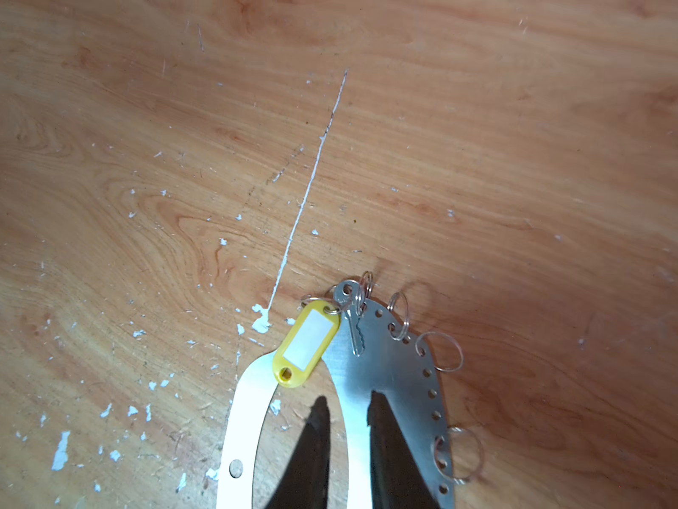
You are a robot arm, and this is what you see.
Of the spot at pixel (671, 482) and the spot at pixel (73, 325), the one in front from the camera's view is the spot at pixel (671, 482).
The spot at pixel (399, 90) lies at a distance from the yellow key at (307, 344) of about 16.9 cm.
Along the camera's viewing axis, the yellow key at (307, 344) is 16.2 cm out.
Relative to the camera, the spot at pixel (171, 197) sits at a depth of 21.2 cm.
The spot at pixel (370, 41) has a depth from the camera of 21.0 cm.
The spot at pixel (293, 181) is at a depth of 19.5 cm.
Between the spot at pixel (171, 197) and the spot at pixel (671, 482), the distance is 31.2 cm.
